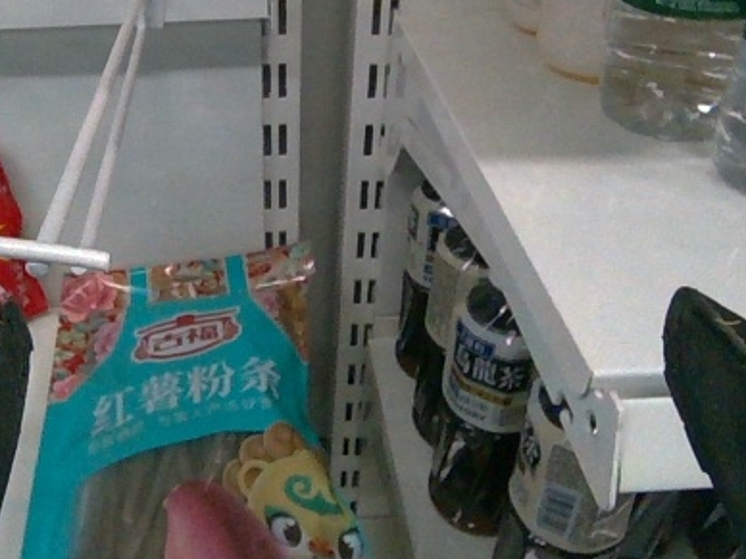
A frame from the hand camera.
Approach-axis distance from fingertips to the snack packet seen at column 185, row 492, please. Give it in centimetres. Number only. Answer: 19.7
What's the left-right and up-down distance between where the gripper is pointing and the snack packet seen at column 185, row 492 (centimetres)? Answer: 5.7 to the left; 29.8 down
